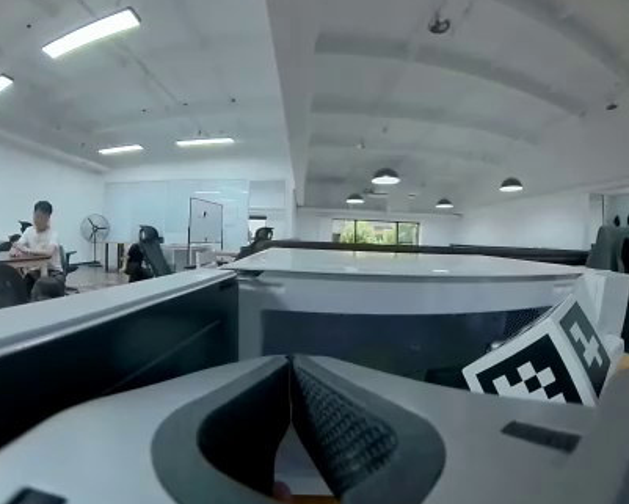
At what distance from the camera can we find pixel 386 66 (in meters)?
3.954

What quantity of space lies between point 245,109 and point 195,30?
288.7 centimetres

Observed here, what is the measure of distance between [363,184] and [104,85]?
8069 mm

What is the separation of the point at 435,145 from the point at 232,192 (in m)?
6.751

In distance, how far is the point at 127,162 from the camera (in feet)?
20.756

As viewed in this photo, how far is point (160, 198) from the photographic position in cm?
666.4

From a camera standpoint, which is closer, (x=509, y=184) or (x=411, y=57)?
(x=411, y=57)

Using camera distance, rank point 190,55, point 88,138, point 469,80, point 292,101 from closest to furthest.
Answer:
point 292,101
point 190,55
point 469,80
point 88,138

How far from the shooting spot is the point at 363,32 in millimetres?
3146

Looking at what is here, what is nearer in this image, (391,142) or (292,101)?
(292,101)

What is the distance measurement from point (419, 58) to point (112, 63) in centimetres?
619.6

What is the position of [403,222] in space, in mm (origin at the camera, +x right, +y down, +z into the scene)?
(3157, -1033, 8121)

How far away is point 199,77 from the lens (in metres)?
4.185

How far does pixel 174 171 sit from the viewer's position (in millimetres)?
6754

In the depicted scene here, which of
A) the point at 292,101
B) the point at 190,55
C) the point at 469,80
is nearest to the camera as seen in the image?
the point at 292,101

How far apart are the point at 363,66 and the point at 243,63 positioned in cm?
245.5

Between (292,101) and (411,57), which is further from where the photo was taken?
(411,57)

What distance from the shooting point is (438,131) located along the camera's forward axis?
6075 millimetres

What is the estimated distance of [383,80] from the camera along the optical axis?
4398mm

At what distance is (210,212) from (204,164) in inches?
68.35

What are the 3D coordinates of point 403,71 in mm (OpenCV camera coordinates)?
(1891, -3633, 3988)

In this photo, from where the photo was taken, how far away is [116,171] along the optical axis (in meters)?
6.252

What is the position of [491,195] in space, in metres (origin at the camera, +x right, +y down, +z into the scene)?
(6.027, -1.846, 7.002)
